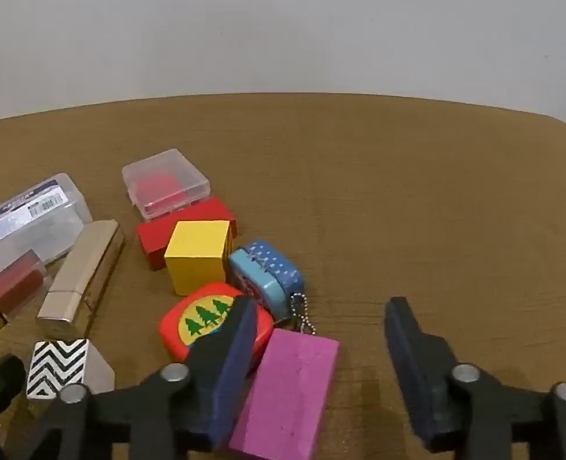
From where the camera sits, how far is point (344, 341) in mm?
164

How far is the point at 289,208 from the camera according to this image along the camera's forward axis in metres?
0.243

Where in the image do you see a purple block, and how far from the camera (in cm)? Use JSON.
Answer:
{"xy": [288, 400], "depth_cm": 12.4}

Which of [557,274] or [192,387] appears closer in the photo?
[192,387]

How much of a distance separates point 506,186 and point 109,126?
415 mm

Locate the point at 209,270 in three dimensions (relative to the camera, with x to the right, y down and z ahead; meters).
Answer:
(-0.037, 0.020, 0.176)

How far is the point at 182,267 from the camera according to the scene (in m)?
0.176

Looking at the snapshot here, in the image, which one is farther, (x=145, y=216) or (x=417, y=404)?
(x=145, y=216)

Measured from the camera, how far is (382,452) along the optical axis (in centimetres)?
12.0

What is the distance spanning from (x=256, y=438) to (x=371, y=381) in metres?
0.061

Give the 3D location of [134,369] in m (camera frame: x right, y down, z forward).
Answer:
(-0.071, 0.066, 0.148)

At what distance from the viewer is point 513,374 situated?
5.44 inches

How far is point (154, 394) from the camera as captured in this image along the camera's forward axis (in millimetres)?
72

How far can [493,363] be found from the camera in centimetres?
14.5

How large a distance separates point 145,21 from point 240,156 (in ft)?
1.137

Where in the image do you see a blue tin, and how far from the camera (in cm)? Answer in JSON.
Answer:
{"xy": [265, 278], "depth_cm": 16.2}

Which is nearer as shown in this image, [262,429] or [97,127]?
[262,429]

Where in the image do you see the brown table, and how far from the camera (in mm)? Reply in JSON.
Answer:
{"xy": [500, 214], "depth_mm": 238}

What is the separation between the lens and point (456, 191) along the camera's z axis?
262 millimetres

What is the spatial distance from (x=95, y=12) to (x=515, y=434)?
0.663 metres
